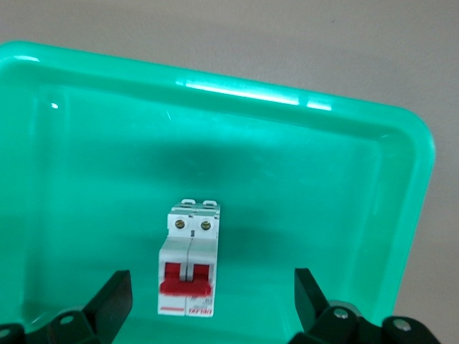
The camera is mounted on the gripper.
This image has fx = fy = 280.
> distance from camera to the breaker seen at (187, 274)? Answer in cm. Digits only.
17.2
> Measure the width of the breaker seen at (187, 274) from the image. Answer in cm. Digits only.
3.6
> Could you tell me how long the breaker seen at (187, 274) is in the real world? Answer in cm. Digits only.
8.6
